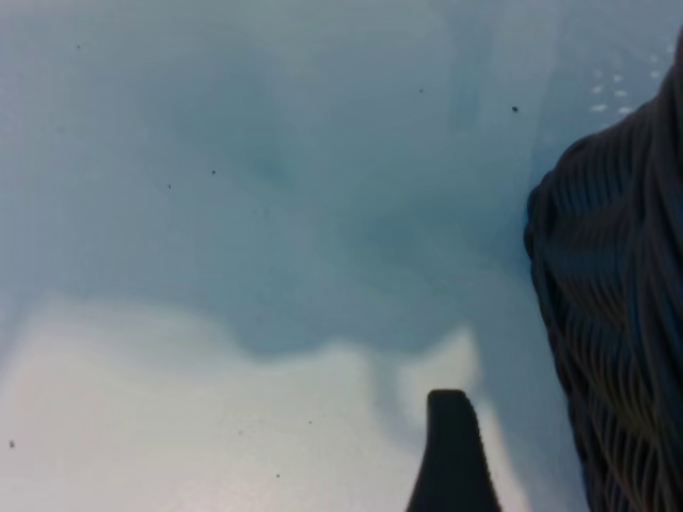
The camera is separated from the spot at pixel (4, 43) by 7 inches.
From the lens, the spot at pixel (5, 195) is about 7 inches away.
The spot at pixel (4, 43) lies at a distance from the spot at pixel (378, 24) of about 5 inches.
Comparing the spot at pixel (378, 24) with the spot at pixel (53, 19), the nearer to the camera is the spot at pixel (53, 19).
